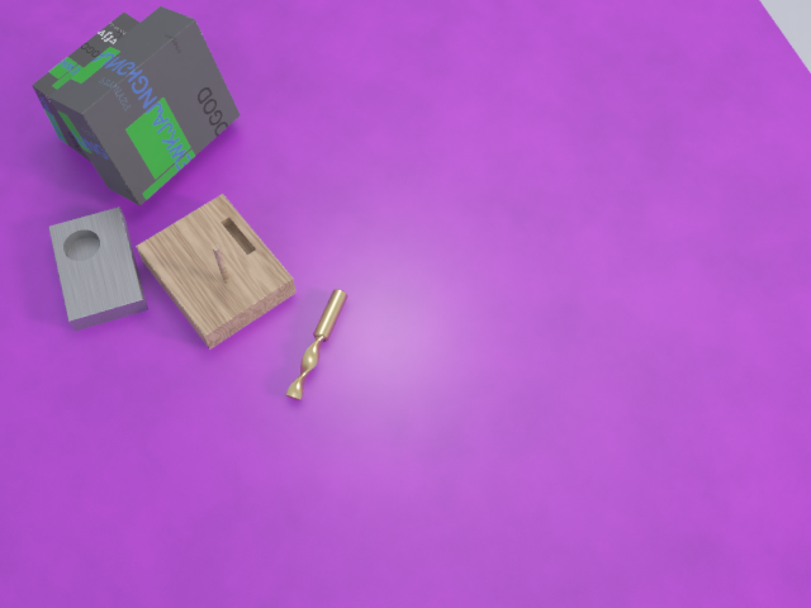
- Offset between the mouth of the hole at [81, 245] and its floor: 1.0 cm
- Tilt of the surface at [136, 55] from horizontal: 17°
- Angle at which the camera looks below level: 62°
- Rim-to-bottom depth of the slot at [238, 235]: 0.9 cm
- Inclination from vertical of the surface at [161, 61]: 17°
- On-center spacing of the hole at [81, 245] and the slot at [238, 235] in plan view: 10.3 cm
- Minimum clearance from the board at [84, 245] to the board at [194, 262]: 0.4 cm
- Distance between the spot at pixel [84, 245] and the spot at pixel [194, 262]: 8.2 cm
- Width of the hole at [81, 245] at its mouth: 2.4 cm
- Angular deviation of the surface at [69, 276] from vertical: 90°
